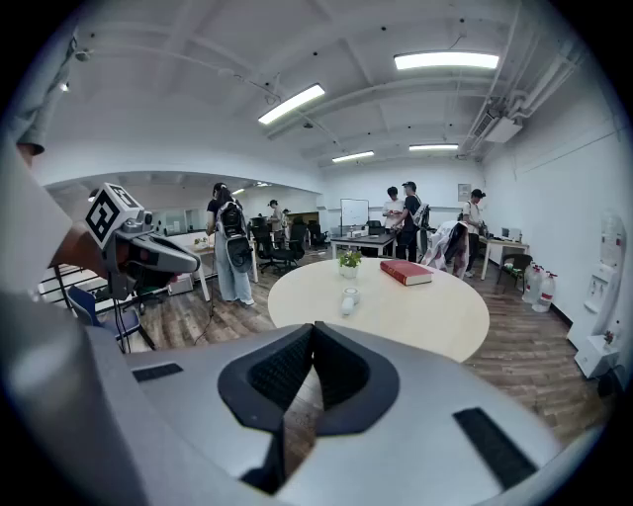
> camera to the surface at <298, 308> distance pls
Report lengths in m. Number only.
0.5
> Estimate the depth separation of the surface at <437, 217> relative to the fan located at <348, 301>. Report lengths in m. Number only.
3.6
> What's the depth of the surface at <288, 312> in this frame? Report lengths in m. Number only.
0.5
